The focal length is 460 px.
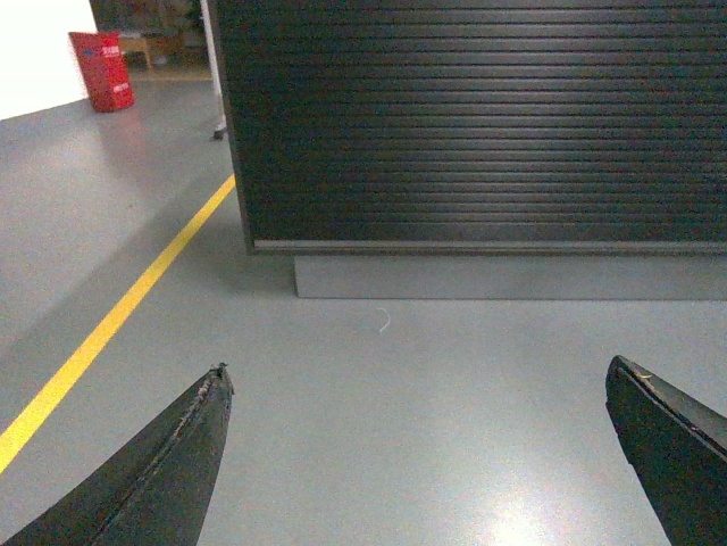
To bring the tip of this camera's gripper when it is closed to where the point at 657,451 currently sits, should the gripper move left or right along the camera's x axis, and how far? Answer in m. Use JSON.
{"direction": "right", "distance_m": 0.043}

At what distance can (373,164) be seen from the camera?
0.930m

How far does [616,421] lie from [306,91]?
0.885 m

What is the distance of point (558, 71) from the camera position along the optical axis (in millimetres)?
838

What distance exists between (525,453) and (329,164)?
25.56 inches

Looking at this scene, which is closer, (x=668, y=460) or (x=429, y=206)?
(x=668, y=460)

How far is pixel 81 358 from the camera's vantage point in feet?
3.318

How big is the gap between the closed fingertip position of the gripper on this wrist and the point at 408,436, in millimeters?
726

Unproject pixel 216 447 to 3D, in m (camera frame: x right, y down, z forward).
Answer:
(-0.032, 0.033, 0.092)

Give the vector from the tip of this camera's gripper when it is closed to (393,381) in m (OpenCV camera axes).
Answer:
(0.029, 0.165, 0.777)

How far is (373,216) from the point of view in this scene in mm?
995

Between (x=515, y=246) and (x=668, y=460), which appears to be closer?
(x=668, y=460)

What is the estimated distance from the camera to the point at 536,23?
84.9 centimetres

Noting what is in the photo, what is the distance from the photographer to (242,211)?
101.1cm

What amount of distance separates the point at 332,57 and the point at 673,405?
34.83 inches

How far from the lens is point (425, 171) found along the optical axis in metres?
0.937

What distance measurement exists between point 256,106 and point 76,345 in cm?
69.1

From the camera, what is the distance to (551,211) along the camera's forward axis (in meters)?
0.971

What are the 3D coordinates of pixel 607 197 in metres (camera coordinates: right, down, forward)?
(0.492, -0.182, 0.962)

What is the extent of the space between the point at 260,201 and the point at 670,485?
973mm

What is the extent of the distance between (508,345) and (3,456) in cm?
91.5

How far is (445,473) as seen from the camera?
74.3 cm

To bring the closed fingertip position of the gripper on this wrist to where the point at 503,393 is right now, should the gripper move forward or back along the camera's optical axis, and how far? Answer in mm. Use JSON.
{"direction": "forward", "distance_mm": 740}

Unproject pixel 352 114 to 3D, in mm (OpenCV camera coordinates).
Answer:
(-41, -327, 884)
